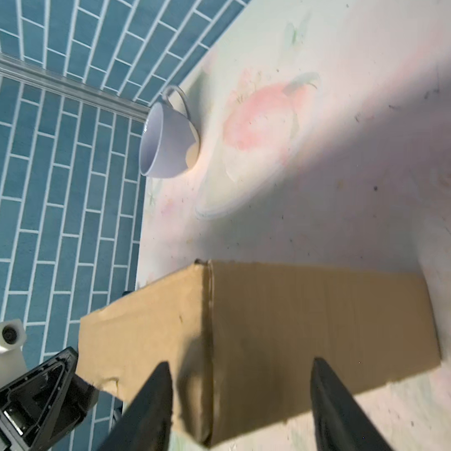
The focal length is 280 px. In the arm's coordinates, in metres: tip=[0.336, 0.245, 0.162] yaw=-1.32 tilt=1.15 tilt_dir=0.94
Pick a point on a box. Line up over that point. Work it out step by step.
Box: at (240, 323)
Going straight down, the gripper lands at: (236, 370)
Error right in the image ≈ 0.005 m
Error up in the image ≈ 0.014 m
Image right, in the arm's axes = (cos(yaw), sin(yaw)) = (cos(-1.32), sin(-1.32)) = (0.248, -0.969)
Image up, in the arm's axes = (-sin(yaw), cos(yaw)) = (0.969, 0.248)
Move = error right * image right + error up * image up = 0.005 * (0.248, -0.969) + 0.014 * (0.969, 0.248) = (0.015, -0.001) m
Target = tip + move = (0.336, 0.245) + (0.015, -0.001) = (0.351, 0.244) m
Distance to move = sqrt(0.015^2 + (-0.001)^2) = 0.015 m
Lined up before the move (within 0.02 m)? 0.015 < 0.02, so yes
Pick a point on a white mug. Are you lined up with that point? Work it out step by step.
White mug: at (170, 140)
Going straight down, the gripper lands at: (236, 370)
Error right in the image ≈ -0.296 m
Error up in the image ≈ 0.258 m
Image right, in the arm's axes = (cos(yaw), sin(yaw)) = (cos(-1.32), sin(-1.32)) = (0.248, -0.969)
Image up, in the arm's axes = (-sin(yaw), cos(yaw)) = (0.969, 0.248)
Move = error right * image right + error up * image up = -0.296 * (0.248, -0.969) + 0.258 * (0.969, 0.248) = (0.177, 0.351) m
Target = tip + move = (0.336, 0.245) + (0.177, 0.351) = (0.513, 0.596) m
Distance to move = sqrt(0.177^2 + 0.351^2) = 0.393 m
Lined up (within 0.02 m)? 0.393 >= 0.02, so no
